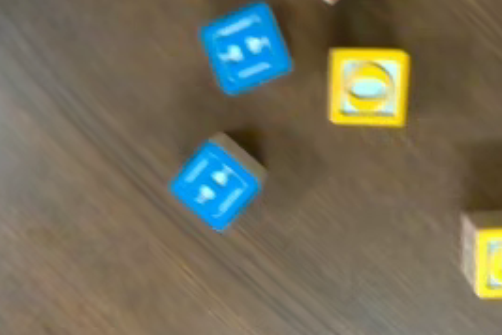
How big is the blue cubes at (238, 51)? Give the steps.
True size ≈ 3.1 cm
Edges: (211, 63), (280, 34)
Apparent size = √((280 - 211)² + (63 - 34)²) = 75 px
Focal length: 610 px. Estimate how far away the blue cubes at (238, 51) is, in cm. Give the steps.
Distance = focal length × true size / apparent size = 610 × 3.1 / 75 = 25.2 cm
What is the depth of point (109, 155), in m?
0.306
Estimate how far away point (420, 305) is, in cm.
30.1
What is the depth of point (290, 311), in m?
0.311
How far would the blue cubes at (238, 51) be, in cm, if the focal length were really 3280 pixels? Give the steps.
Distance = focal length × true size / apparent size = 3280 × 3.1 / 75 = 135.6 cm
